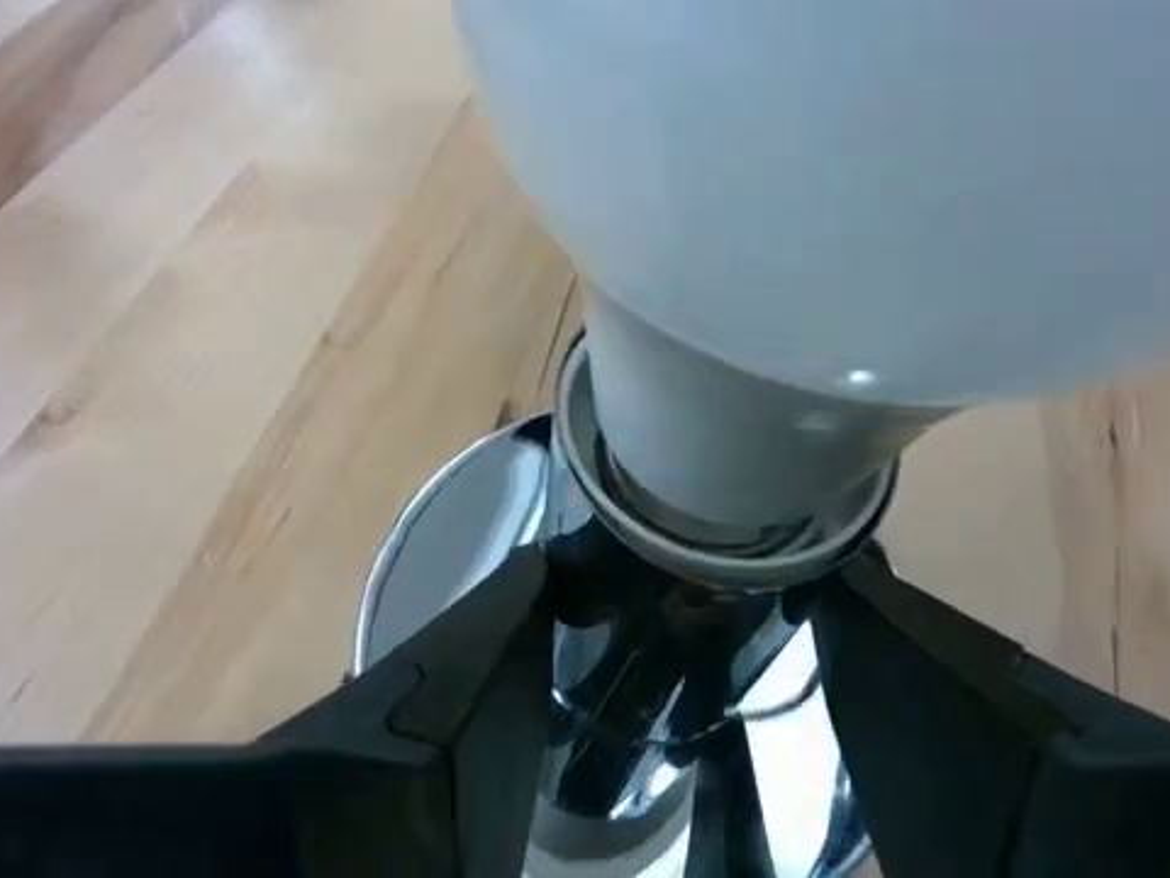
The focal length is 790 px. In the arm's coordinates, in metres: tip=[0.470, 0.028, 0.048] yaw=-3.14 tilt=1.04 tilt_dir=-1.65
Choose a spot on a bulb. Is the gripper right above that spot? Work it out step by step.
Bulb: pixel (907, 208)
Spot straight below the gripper: (633, 706)
Error right in the image: about -0.003 m
Error up in the image: about -0.014 m (measured parallel to the ground, though from here the point appears above the landing spot)
Image right, in the arm's axes = (cos(yaw), sin(yaw)) = (cos(-3.14), sin(-3.14)) = (-1.000, -0.002)
Image up, in the arm's axes = (-sin(yaw), cos(yaw)) = (0.002, -1.000)
Move = error right * image right + error up * image up = -0.003 * (-1.000, -0.002) + (-0.014) * (0.002, -1.000) = (0.003, 0.014) m
Goal = tip + move = (0.470, 0.028) + (0.003, 0.014) = (0.473, 0.042) m
Length of the move = sqrt(0.003^2 + 0.014^2) = 0.014 m
Lined up (within 0.02 m)? 0.014 < 0.02, so yes
